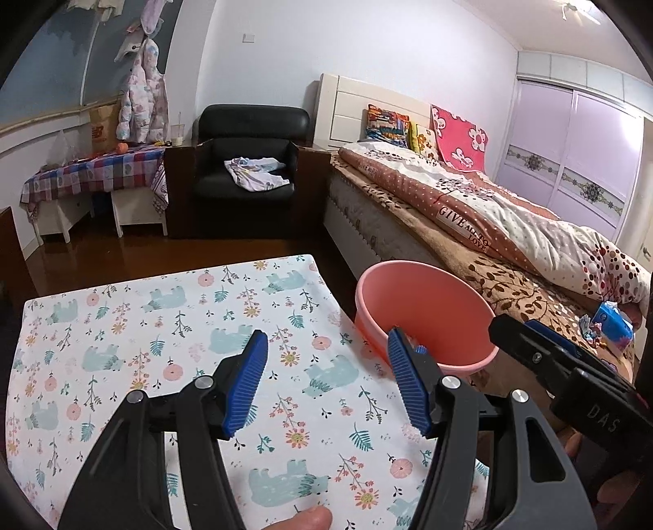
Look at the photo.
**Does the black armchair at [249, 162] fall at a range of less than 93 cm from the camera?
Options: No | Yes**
No

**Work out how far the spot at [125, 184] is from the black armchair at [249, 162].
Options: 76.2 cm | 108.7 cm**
76.2 cm

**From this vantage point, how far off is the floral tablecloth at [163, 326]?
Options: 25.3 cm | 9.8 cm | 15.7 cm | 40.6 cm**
25.3 cm

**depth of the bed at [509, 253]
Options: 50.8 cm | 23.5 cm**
50.8 cm

